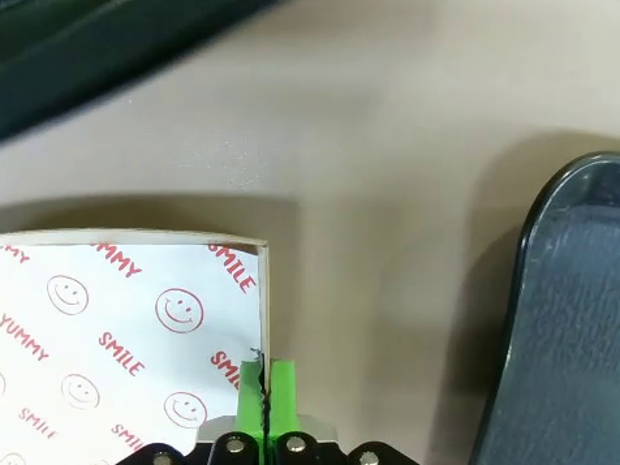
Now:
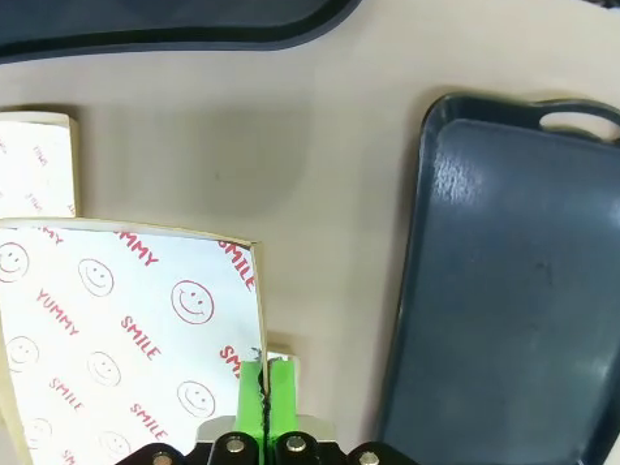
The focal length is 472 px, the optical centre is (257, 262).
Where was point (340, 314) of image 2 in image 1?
out of view
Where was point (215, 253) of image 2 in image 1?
moved
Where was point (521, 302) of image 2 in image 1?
out of view
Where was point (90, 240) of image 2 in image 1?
moved
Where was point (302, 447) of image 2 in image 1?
on the gripper
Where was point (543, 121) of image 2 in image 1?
out of view
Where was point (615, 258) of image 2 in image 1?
out of view
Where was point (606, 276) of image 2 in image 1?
out of view
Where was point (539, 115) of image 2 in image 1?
out of view
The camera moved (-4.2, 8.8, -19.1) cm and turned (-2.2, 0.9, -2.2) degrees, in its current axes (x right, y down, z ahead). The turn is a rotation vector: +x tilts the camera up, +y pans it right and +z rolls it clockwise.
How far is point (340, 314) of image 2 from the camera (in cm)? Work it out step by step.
In image 1: out of view, so can't triangulate
Depth ~ 39.6 cm
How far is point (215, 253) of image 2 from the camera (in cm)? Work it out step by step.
In image 1: it moved, so can't triangulate
Depth ~ 14.4 cm
